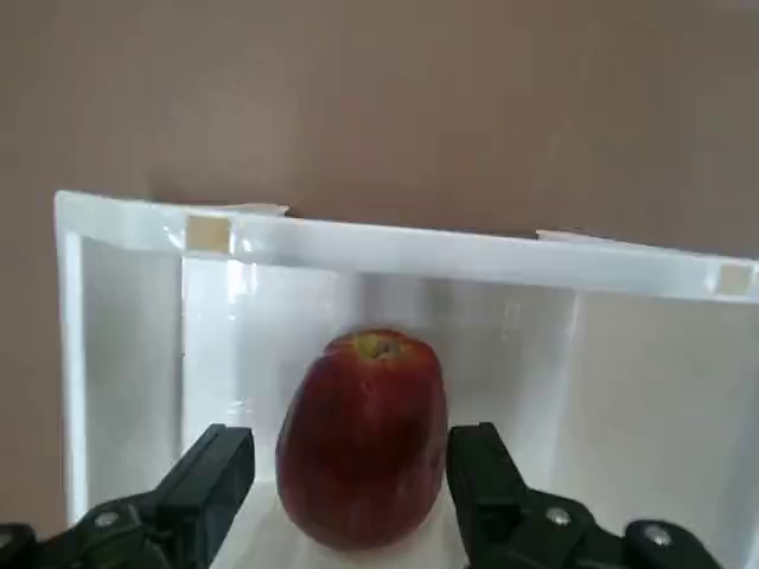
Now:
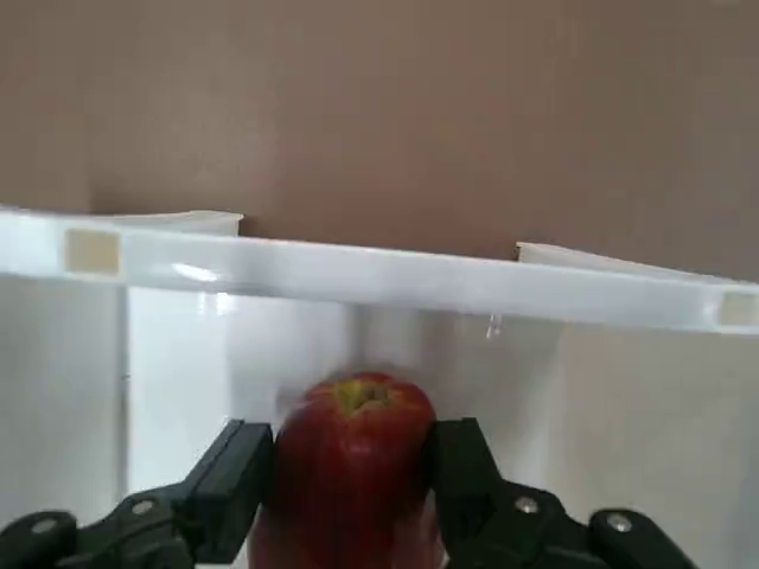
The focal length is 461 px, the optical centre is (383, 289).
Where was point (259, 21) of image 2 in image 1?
[301, 28]
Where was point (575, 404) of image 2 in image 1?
[586, 377]
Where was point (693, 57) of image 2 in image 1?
[695, 59]
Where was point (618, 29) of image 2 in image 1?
[627, 33]
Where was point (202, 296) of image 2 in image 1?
[247, 280]
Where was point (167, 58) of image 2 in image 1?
[218, 62]
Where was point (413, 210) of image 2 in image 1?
[439, 200]
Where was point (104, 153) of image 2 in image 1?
[161, 149]
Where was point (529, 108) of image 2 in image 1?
[545, 107]
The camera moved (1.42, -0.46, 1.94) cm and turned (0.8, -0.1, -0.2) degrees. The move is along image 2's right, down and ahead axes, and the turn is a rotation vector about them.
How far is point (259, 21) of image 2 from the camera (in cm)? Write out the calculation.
Same point in image 1: (301, 28)
Lens distortion: small
With the camera's turn undone = (301, 28) rotated by (-0.8, 0.1, 0.2) degrees = (303, 36)
Parallax in x = 303 - 259 = 44 px
Pixels from centre = 303 - 383 = -80 px
Depth = (focal length * move right - pixels from centre * move ahead) / parallax = (461 * 1.42 - (-80) * 1.94) / 44 = (654.62 - (-155.2)) / 44 = 809.82 / 44 = 18.4 cm
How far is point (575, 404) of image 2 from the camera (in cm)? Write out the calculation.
Same point in image 1: (586, 377)
Lens distortion: small
With the camera's turn undone = (586, 377) rotated by (-0.8, 0.1, 0.2) degrees = (587, 384)
Parallax in y = 384 - 404 = -20 px
Pixels from centre = 384 - 289 = 95 px
Depth = (focal length * move down - pixels from centre * move ahead) / parallax = (461 * (-0.46) - 95 * 1.94) / (-20) = (-212.06 - 184.3) / (-20) = -396.36 / (-20) = 19.8 cm
